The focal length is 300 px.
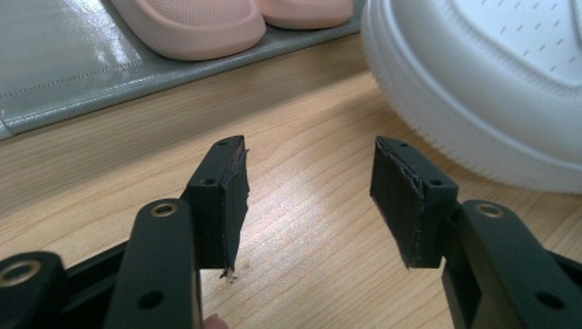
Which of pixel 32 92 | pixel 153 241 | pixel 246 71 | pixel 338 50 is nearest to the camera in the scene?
pixel 153 241

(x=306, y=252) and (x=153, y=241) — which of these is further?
(x=306, y=252)

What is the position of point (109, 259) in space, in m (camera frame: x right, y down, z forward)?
(-0.043, 0.023, 0.070)

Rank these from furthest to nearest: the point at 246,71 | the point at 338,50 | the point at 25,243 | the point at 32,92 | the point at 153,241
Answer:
the point at 338,50 > the point at 246,71 > the point at 32,92 > the point at 25,243 > the point at 153,241

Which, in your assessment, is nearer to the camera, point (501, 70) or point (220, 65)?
point (501, 70)

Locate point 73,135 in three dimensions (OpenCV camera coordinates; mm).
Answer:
(-118, -16, 162)

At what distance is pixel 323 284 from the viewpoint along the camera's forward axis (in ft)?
0.469

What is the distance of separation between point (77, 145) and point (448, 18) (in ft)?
0.660

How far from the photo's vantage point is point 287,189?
0.551 feet

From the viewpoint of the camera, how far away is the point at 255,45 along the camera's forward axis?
21.7 cm

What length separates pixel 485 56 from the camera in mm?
141

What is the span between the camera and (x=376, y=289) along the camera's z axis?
0.146 metres

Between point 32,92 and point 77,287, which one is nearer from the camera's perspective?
point 77,287

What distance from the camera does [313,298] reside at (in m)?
0.139

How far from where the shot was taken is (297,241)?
0.500ft

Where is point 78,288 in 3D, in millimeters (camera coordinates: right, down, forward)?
(-46, 28, 65)

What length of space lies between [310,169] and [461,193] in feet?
0.328

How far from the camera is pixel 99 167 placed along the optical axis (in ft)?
0.506

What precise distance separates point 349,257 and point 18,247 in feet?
0.494

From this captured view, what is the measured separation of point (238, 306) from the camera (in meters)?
0.131

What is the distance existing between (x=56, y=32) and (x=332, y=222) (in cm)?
21.6

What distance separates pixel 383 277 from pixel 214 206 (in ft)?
0.357

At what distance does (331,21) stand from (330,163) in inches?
4.98
